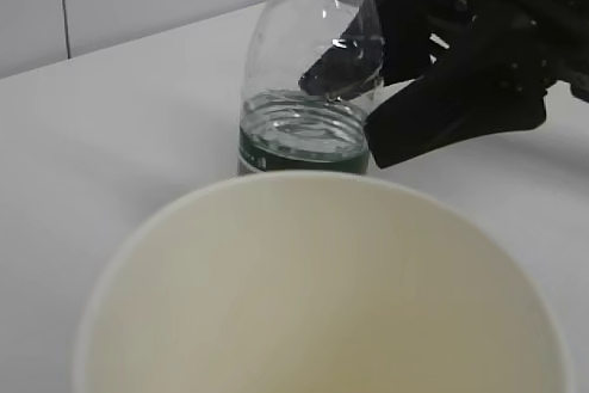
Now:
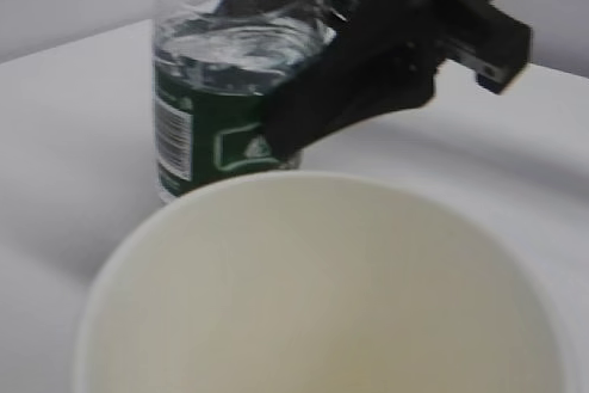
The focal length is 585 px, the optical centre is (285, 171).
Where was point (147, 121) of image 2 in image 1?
[218, 110]
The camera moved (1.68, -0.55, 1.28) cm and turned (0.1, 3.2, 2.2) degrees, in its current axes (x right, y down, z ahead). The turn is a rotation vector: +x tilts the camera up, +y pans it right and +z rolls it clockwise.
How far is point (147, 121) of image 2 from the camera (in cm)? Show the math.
In image 1: (218, 110)
Lens distortion: small
With the camera's turn undone = (218, 110) rotated by (-0.1, -3.2, -2.2) degrees = (182, 114)
Parallax in x = 182 - 147 = 35 px
Pixels from centre = 182 - 285 = -103 px
Depth = (focal length * move right - pixels from centre * move ahead) / parallax = (585 * 1.68 - (-103) * 1.28) / 35 = (982.8 - (-131.84)) / 35 = 1114.64 / 35 = 31.8 cm
